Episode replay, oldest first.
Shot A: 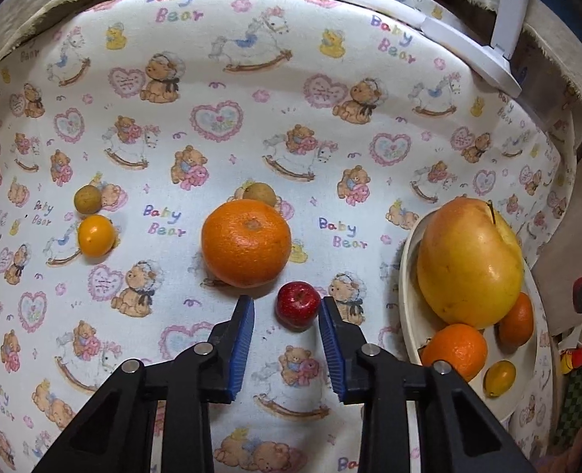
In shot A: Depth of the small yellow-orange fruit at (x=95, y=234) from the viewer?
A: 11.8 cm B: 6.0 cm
A
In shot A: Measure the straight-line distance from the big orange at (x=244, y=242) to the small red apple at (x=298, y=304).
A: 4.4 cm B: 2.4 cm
A
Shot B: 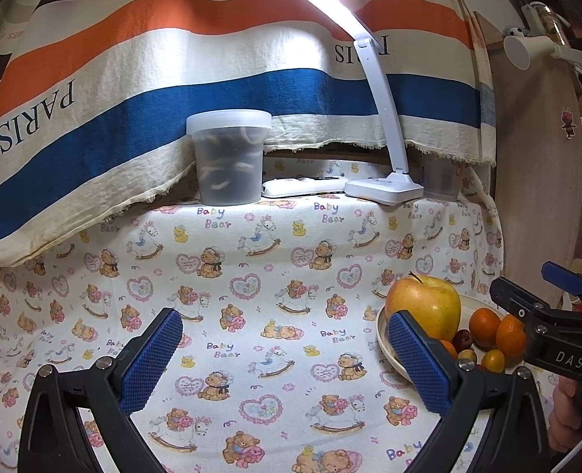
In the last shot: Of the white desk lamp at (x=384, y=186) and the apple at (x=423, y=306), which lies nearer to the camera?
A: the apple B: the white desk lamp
A
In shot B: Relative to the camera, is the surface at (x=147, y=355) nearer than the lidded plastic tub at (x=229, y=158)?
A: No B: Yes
B
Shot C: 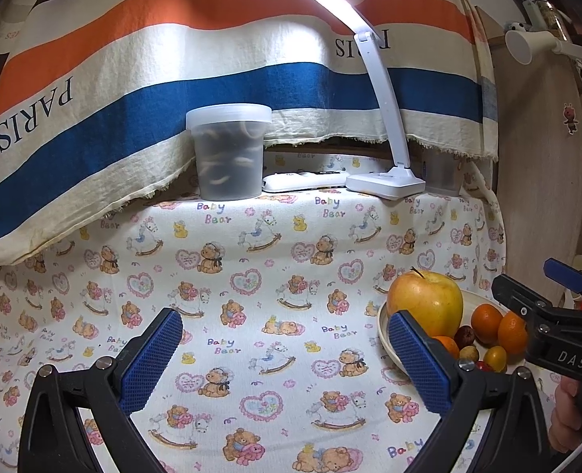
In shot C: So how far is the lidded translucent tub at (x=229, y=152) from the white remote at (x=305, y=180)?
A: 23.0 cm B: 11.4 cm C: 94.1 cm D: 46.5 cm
B
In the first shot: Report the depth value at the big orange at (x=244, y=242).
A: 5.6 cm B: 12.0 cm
B
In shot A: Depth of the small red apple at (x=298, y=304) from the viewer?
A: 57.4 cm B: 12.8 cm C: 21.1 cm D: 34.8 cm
B
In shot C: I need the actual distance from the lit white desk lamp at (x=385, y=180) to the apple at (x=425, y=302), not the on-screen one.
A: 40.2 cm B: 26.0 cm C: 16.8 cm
C
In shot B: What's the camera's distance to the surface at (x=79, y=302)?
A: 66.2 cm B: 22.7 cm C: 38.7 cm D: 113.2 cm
B
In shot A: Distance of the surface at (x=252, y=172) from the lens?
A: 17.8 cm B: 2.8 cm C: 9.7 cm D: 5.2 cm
A
